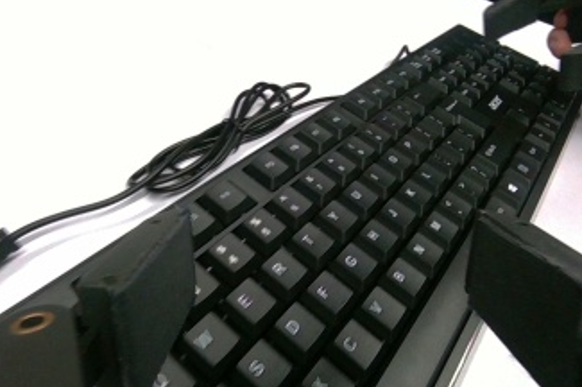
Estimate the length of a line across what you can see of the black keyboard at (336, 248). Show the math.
Physical size ≈ 12.4 cm
Opposite edges: (201, 186), (469, 310)
Size in the image = √((469 − 201)² + (310 − 186)²) = 295 px
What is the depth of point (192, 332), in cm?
12.8
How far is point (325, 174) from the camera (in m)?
0.192
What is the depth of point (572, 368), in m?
0.067
